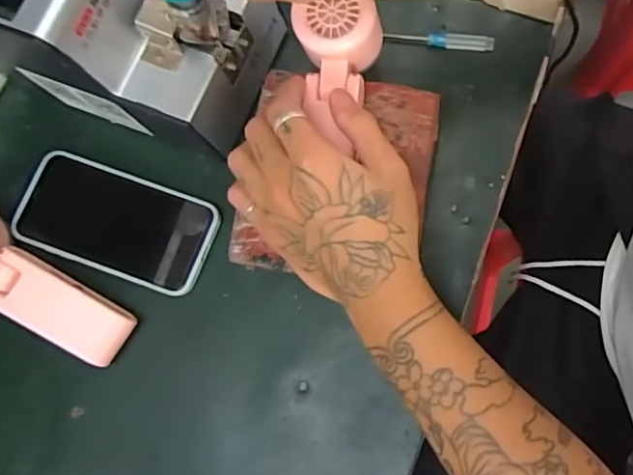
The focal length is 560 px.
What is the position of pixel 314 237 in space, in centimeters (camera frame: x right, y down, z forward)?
(0.0, 0.0, 33.9)

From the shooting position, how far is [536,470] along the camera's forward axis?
302mm

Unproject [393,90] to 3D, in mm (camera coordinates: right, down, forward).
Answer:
(57, -108, 402)

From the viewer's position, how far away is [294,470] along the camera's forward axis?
410 millimetres

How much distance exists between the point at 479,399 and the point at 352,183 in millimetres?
147

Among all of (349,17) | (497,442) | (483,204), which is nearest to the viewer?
(497,442)

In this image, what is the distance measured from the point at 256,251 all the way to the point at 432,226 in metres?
0.132

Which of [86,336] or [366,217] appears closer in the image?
[366,217]

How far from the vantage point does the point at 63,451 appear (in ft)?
1.438

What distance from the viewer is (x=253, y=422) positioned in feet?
1.378

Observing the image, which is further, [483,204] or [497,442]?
[483,204]

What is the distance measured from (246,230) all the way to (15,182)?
19.8 cm

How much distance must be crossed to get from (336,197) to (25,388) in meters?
0.285

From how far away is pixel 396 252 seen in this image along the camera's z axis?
33.6 cm

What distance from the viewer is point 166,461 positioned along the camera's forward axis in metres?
0.426

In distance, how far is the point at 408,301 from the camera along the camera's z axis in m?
0.331

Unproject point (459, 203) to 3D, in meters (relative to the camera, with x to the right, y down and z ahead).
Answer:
(0.112, -0.027, 0.418)

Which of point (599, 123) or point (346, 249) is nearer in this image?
point (346, 249)

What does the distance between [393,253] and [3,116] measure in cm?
34.4

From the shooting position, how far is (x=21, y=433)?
44.5 cm

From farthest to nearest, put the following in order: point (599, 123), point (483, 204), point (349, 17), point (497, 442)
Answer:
point (599, 123)
point (483, 204)
point (349, 17)
point (497, 442)

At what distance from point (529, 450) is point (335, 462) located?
0.153m

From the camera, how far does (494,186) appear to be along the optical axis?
41.6 cm
